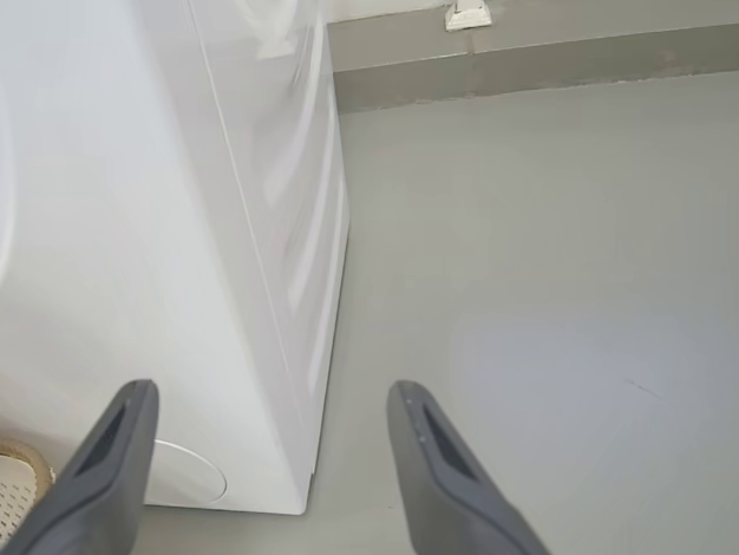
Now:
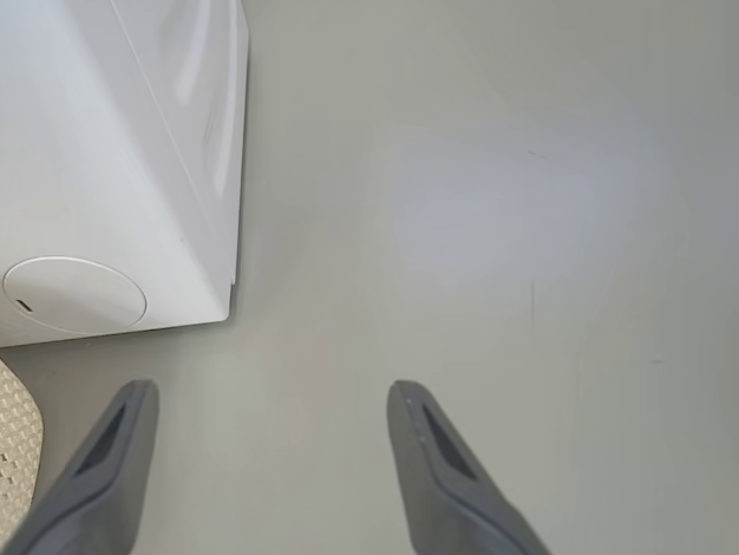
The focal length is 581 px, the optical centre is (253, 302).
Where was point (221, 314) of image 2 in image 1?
[298, 507]
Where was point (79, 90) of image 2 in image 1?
[213, 314]
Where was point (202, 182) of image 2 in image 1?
[299, 379]
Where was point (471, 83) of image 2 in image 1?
[569, 298]
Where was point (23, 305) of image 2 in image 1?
hidden
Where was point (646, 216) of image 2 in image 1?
out of view
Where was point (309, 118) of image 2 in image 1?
[402, 309]
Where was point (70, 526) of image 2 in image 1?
on the gripper
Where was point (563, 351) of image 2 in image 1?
out of view
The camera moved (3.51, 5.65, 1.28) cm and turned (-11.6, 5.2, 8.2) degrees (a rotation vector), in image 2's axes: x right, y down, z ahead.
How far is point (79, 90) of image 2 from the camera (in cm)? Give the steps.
In image 1: (213, 314)
Lens distortion: small
With the camera's turn undone = (213, 314) rotated by (11.6, -5.2, -8.2) degrees = (152, 205)
Shift in y = 205 − 90 = 115 px
Pixels from centre = 205 − 302 = -97 px
Depth = (focal length × move down − pixels from centre × move ahead) / shift = (581 × 5.65 − (-97) × 1.28) / 115 = (3282.65 − (-124.16)) / 115 = 3406.81 / 115 = 29.6 cm
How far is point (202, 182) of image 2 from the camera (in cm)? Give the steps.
In image 1: (299, 379)
Lens distortion: small
With the camera's turn undone = (299, 379) rotated by (11.6, -5.2, -8.2) degrees = (248, 258)
Shift in y = 258 − 182 = 76 px
Pixels from centre = 258 − 302 = -44 px
Depth = (focal length × move down − pixels from centre × move ahead) / shift = (581 × 5.65 − (-44) × 1.28) / 76 = (3282.65 − (-56.32)) / 76 = 3338.97 / 76 = 43.9 cm
